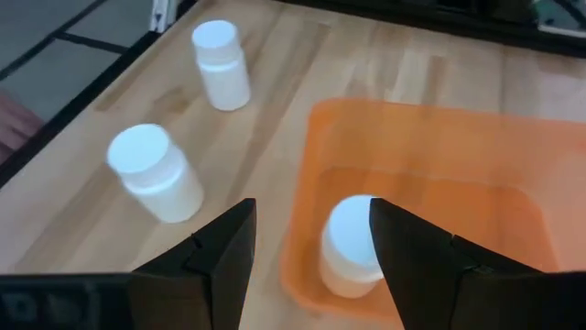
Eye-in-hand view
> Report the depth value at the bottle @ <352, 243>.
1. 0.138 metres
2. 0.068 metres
1
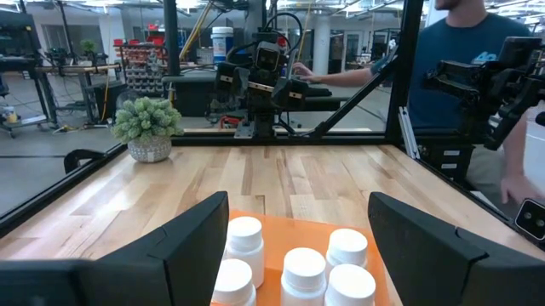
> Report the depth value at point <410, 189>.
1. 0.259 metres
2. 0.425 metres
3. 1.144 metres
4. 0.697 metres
2
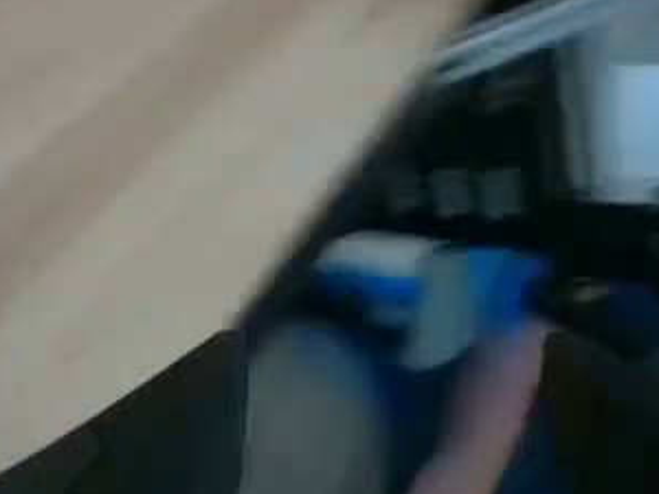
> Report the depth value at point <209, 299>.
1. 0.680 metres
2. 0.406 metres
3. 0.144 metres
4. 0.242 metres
4
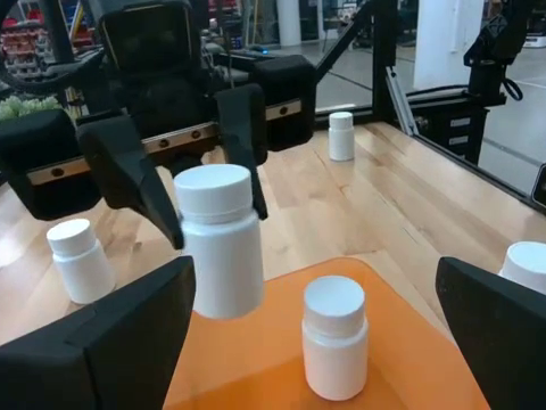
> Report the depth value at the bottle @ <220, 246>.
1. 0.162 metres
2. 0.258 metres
1
